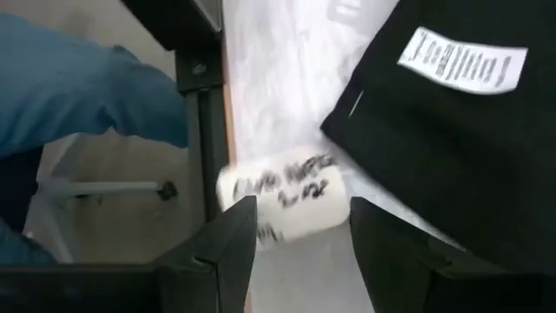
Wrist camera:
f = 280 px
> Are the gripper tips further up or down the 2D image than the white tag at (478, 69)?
down
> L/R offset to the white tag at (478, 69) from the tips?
right by 81 mm
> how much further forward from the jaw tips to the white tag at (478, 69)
38 mm
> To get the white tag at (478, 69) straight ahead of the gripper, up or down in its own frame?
up
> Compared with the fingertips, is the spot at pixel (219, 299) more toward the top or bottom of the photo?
bottom
